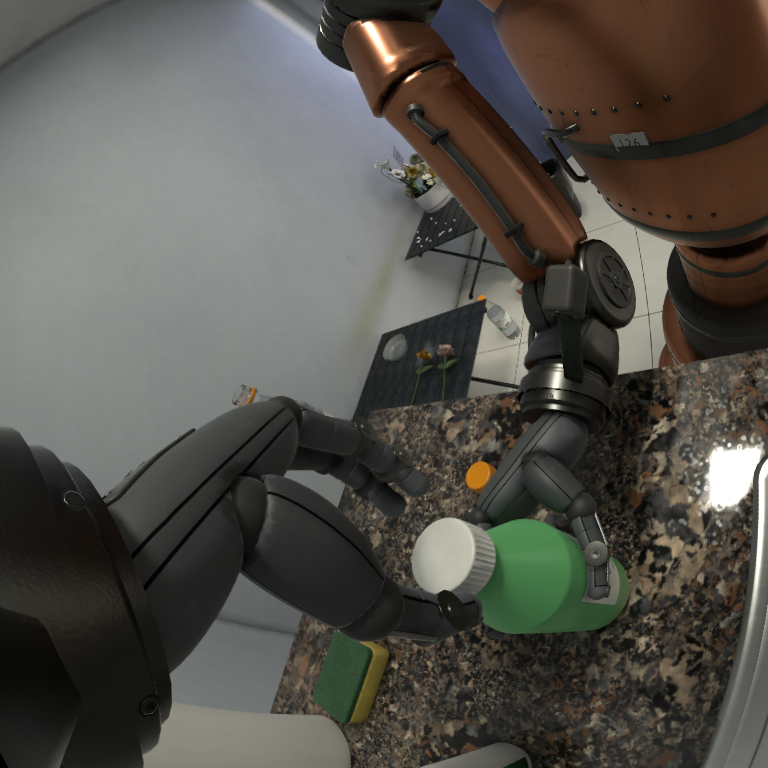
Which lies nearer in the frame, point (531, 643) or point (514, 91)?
point (531, 643)

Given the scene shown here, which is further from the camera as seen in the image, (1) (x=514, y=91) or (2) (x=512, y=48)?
(1) (x=514, y=91)

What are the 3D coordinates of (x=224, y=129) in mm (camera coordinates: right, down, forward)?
(-691, -1103, 1378)

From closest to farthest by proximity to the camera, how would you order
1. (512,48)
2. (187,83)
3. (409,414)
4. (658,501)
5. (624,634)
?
(624,634) < (658,501) < (512,48) < (409,414) < (187,83)

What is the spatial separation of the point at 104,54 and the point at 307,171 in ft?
3.849

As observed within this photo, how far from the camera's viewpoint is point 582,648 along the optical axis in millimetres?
230

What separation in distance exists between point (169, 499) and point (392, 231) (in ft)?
6.761

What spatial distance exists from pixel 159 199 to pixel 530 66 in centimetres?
135.4

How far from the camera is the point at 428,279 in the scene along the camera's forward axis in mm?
2081

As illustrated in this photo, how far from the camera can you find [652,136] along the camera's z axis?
27.3 cm

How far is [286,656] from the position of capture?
1013 millimetres

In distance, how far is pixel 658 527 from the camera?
238mm

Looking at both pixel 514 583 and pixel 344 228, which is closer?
pixel 514 583

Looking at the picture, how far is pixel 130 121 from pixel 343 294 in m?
1.205

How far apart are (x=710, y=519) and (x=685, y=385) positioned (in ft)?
0.386

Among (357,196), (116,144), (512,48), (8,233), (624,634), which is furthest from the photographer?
(357,196)

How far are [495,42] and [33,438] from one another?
278.5 cm

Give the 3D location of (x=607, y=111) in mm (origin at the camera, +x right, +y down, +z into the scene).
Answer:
(223, -272, 286)

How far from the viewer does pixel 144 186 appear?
1.147m

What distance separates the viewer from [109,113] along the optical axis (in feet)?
3.402

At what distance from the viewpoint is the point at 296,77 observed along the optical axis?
65.64 inches

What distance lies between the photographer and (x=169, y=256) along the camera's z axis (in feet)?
3.954

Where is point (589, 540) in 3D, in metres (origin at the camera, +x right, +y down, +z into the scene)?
(0.110, 0.084, 0.181)
